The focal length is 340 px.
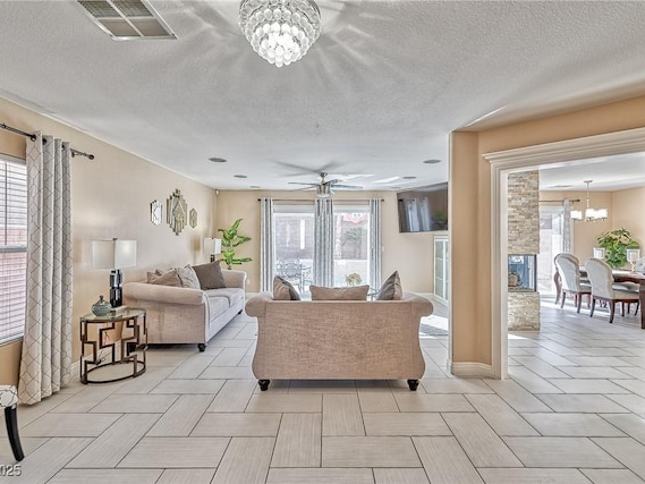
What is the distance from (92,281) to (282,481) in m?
3.09

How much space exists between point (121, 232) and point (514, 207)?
5543mm

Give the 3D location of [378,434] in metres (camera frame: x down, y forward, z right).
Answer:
(1.37, 2.45, 0.39)

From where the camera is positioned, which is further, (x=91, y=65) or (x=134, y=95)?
(x=134, y=95)

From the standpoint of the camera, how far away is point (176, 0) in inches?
62.4

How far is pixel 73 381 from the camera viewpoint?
331 centimetres

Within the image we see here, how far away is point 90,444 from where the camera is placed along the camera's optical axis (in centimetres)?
231

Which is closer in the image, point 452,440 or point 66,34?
point 66,34

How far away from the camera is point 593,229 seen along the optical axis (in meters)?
7.95

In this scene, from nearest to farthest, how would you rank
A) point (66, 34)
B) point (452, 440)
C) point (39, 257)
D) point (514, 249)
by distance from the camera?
1. point (66, 34)
2. point (452, 440)
3. point (39, 257)
4. point (514, 249)

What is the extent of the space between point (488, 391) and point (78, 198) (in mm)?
4450

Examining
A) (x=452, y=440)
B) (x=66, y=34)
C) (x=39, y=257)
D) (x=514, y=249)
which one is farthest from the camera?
(x=514, y=249)

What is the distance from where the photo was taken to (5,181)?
9.14 feet

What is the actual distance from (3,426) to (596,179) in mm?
8744

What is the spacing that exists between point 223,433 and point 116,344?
2.40m

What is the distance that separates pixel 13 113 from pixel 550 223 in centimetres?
963

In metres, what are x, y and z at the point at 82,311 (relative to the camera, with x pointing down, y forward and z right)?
(0.73, 3.63, -2.55)

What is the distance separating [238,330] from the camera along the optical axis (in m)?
5.21

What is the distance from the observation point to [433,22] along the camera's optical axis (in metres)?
1.74

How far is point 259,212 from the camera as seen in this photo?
7.75 metres

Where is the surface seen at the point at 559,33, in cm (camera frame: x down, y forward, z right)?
(-111, 185, 126)

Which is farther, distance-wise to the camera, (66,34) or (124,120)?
(124,120)

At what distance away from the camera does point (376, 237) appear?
7.72 m
